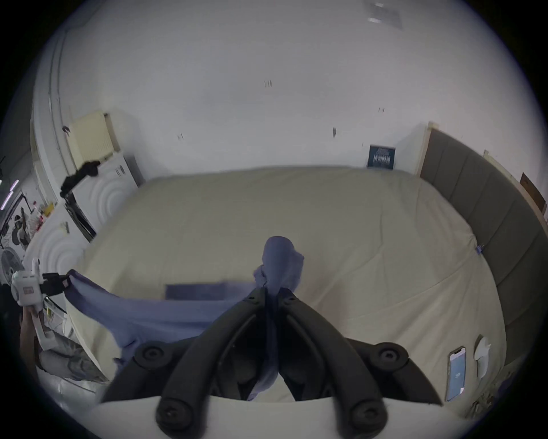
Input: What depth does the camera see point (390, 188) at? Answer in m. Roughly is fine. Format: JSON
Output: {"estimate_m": 0.61}
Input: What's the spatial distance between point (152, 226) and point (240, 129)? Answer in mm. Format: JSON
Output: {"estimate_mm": 695}
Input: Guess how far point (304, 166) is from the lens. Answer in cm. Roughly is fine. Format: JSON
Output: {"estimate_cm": 86}
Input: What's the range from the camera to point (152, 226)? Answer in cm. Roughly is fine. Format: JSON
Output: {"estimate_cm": 59}
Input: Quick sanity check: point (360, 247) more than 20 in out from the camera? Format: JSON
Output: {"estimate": false}
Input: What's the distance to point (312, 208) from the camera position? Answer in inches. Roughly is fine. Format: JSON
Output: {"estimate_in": 22}
